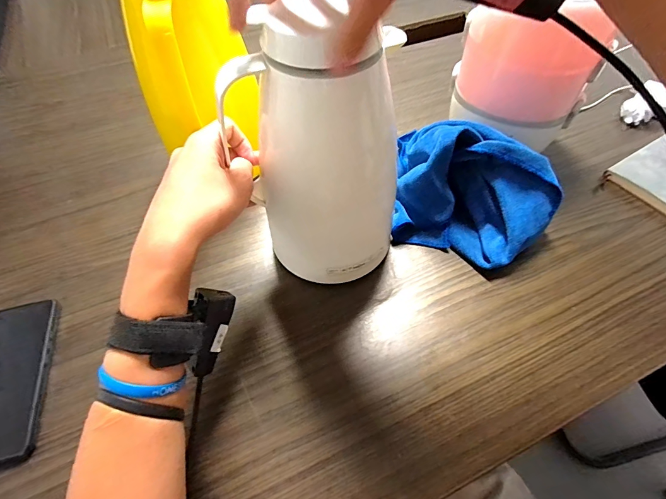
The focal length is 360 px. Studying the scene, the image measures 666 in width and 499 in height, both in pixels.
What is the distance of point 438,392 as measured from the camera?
358mm

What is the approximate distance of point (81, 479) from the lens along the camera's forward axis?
22.3 cm

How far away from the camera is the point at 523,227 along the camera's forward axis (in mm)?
420

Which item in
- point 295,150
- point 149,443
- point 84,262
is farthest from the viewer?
point 84,262

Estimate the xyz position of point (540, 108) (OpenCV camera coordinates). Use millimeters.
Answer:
(279, -190, 479)

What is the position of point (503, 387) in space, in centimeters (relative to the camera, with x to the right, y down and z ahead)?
(17.2, 13.9, 35.9)

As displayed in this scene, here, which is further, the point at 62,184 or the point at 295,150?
the point at 62,184

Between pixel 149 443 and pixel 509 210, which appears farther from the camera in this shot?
pixel 509 210

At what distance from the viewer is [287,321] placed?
15.92 inches

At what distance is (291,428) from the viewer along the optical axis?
1.126 ft

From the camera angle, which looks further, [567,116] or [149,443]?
[567,116]

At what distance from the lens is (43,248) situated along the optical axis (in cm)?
46.8

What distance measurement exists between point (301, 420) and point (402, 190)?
0.969 ft

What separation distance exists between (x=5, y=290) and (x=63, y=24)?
74.4 centimetres

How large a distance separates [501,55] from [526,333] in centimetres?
33.4

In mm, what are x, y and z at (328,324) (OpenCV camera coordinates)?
(-5, 84, 400)

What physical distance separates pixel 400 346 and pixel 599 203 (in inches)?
14.84

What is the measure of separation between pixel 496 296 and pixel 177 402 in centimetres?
35.0

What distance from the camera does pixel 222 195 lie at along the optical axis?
28.1 cm

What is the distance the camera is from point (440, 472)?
319mm

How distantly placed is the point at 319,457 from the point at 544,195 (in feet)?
1.243

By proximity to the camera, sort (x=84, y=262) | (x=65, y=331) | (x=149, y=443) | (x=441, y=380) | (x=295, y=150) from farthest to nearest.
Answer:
(x=84, y=262)
(x=65, y=331)
(x=441, y=380)
(x=295, y=150)
(x=149, y=443)

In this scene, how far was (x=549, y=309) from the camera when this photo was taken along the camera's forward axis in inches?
16.04
